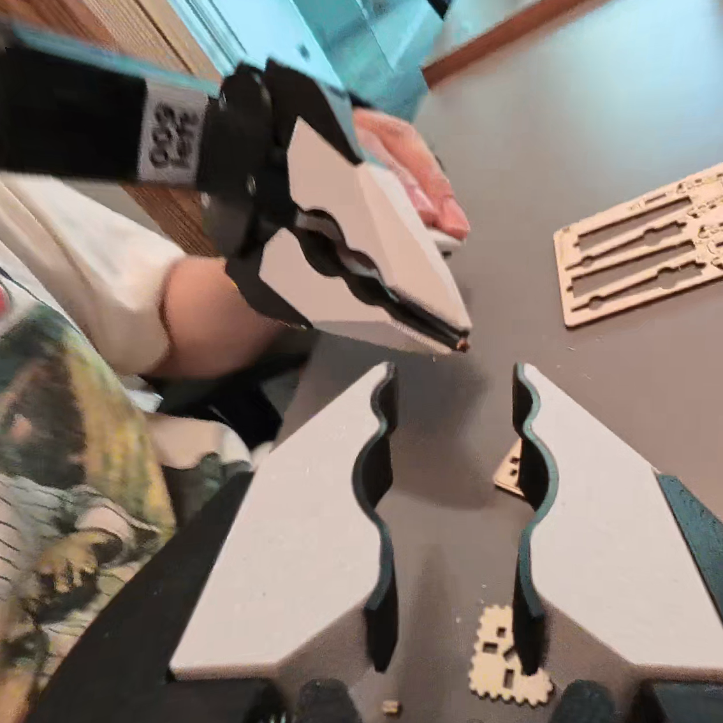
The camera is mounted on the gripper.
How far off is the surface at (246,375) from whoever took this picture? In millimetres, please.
About 504 mm

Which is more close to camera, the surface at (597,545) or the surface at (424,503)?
The surface at (597,545)

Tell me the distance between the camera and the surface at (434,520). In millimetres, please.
About 208 mm

